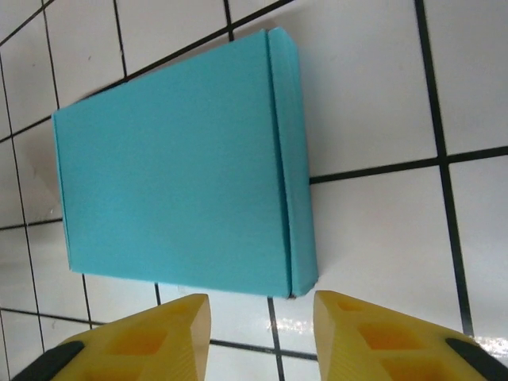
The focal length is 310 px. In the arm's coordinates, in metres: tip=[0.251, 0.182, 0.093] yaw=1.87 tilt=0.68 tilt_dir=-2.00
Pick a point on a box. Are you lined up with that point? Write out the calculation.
Box: pixel (182, 160)
Where the gripper would land, going straight down: (343, 253)
Gap right in the picture: about -0.081 m
Gap up in the picture: about 0.051 m
Picture right, in the arm's axes = (cos(yaw), sin(yaw)) = (cos(1.87), sin(1.87)) = (-0.295, 0.956)
Picture up, in the arm's axes = (-sin(yaw), cos(yaw)) = (-0.956, -0.295)
Move = gap right * picture right + gap up * picture up = -0.081 * (-0.295, 0.956) + 0.051 * (-0.956, -0.295) = (-0.025, -0.092) m
Goal = tip + move = (0.251, 0.182) + (-0.025, -0.092) = (0.226, 0.090) m
Length of the move = sqrt((-0.025)^2 + (-0.092)^2) = 0.095 m
Lined up (within 0.02 m)? 0.095 >= 0.02, so no
